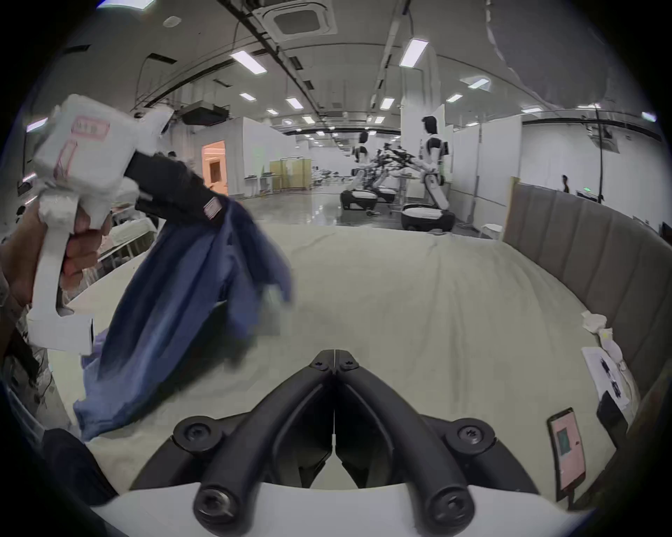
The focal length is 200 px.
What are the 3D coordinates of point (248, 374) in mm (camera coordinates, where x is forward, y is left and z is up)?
(254, 132, -159)

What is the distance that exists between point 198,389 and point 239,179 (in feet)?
24.253

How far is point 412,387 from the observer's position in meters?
0.238

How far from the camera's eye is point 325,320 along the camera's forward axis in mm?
372

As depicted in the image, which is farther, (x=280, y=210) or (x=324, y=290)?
(x=280, y=210)

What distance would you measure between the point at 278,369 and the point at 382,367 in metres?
0.158

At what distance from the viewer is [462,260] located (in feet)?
2.063

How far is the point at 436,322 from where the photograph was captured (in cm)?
35.8

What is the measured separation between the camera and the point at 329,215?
352.3 centimetres

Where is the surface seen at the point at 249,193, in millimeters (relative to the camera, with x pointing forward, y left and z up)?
(6318, 3080, 2672)

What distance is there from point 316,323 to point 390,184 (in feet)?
16.487

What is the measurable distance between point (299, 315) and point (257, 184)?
24.206 feet

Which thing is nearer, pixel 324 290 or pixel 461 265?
pixel 324 290

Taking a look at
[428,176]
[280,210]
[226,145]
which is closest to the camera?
[428,176]

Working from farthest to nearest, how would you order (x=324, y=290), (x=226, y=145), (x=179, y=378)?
(x=226, y=145) → (x=324, y=290) → (x=179, y=378)

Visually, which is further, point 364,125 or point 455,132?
point 364,125

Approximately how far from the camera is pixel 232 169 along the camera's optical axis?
5.851 meters

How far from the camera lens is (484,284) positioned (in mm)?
477

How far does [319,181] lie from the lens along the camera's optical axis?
7157 mm

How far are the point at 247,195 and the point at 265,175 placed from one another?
1067mm

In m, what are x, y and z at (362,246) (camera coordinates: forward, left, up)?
(0.741, -0.098, 0.086)

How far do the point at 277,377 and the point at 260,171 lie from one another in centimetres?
790.7

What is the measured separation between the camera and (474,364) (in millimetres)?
256
